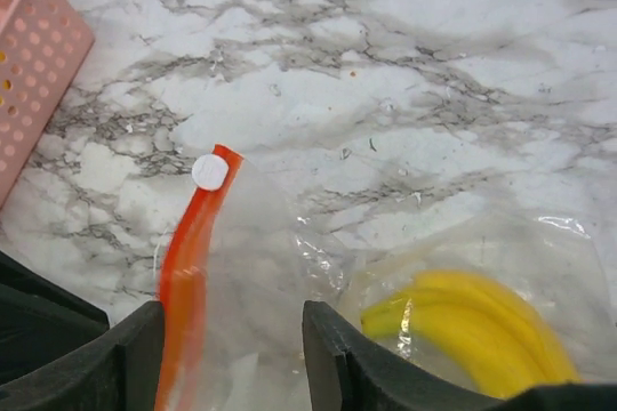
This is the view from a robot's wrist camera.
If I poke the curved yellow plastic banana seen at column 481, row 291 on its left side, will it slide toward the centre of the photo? No.
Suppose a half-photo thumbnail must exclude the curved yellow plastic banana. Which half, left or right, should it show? Left.
